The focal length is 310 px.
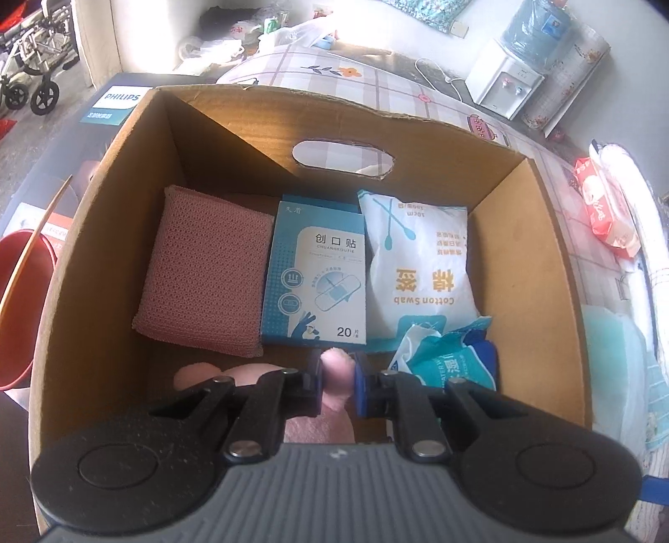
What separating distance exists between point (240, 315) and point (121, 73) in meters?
0.557

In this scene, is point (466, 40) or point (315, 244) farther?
point (466, 40)

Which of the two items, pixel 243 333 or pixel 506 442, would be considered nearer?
pixel 506 442

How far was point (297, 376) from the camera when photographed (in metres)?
0.104

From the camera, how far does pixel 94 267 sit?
0.122 metres

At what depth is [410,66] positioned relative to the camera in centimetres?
131.4

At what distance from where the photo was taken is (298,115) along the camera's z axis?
0.188 m

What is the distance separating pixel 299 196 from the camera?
0.857ft

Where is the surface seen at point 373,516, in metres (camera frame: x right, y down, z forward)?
(0.006, 0.039, 0.042)

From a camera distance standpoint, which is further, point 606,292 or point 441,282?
point 606,292

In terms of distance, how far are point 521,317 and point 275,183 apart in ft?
0.721

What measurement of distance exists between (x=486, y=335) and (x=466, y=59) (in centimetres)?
173.8

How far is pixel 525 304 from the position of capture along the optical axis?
197 millimetres

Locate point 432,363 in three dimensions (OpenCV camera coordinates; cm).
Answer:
(6.2, 5.2, 19.6)

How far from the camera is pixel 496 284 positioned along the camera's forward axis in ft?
0.758

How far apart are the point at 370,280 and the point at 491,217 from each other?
4.77 inches

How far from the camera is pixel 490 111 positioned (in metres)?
1.320

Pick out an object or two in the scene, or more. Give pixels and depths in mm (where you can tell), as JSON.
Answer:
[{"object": "blue plaster box", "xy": [317, 276], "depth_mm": 219}, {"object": "red basin", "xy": [21, 309]}, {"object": "red tissue pack", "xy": [606, 209]}, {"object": "cotton swab bag", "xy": [418, 267], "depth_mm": 230}, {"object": "pink plush toy", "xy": [336, 368]}, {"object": "wet wipes pack", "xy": [451, 359], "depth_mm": 199}]
